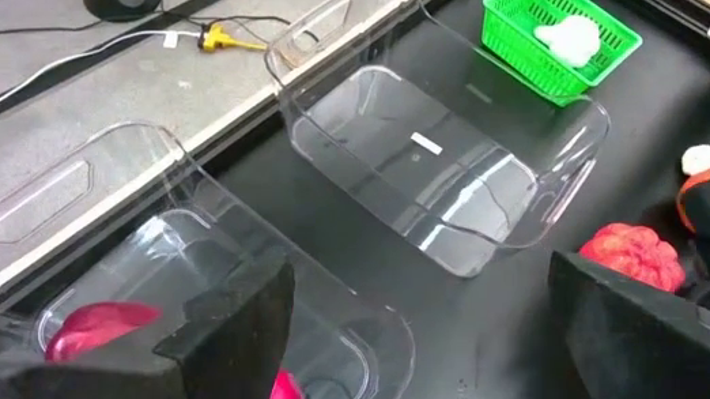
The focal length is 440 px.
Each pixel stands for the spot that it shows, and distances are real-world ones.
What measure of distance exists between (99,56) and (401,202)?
5.091 ft

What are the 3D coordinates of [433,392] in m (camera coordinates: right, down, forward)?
(0.061, 0.150, 0.340)

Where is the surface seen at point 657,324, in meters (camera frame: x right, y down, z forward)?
(0.048, 0.020, 0.067)

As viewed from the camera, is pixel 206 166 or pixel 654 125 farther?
pixel 654 125

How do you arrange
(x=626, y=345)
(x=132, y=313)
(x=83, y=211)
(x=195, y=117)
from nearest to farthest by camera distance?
(x=626, y=345) < (x=132, y=313) < (x=83, y=211) < (x=195, y=117)

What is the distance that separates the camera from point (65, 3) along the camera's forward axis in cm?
165.8

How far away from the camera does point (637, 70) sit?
1.718 feet

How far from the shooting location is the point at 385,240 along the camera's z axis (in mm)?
395

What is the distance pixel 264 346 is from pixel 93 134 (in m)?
1.565

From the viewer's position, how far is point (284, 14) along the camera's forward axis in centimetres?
172.1

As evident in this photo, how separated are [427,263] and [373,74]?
0.719ft

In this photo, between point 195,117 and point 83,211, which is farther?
point 195,117

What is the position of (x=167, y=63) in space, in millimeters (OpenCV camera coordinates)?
(-649, -475, 1567)

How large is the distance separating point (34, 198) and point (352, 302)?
23.3 centimetres

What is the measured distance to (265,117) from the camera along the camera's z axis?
43.0 centimetres

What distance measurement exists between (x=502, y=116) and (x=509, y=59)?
7.6 cm

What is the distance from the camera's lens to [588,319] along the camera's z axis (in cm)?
8.6

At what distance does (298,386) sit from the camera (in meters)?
0.337

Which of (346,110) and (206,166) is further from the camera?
(346,110)

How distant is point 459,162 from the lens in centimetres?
43.7

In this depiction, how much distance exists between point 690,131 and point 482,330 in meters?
0.363

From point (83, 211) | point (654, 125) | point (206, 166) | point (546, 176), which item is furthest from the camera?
point (654, 125)

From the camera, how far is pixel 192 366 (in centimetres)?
6.2
